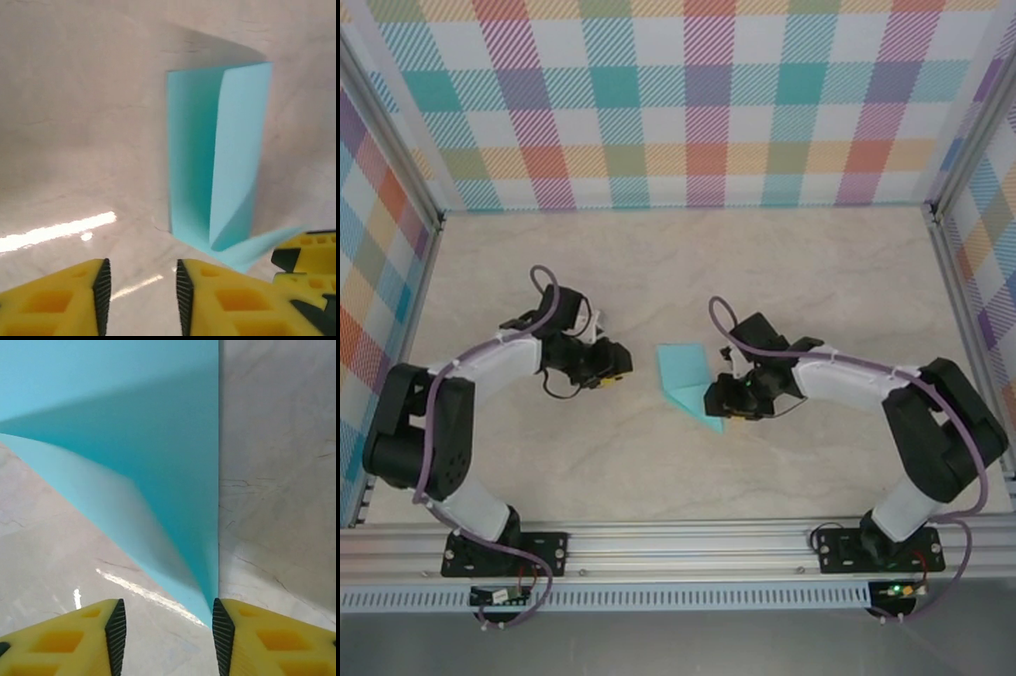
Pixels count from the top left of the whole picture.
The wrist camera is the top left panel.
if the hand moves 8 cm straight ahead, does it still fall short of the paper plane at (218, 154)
yes
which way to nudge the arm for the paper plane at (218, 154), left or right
right
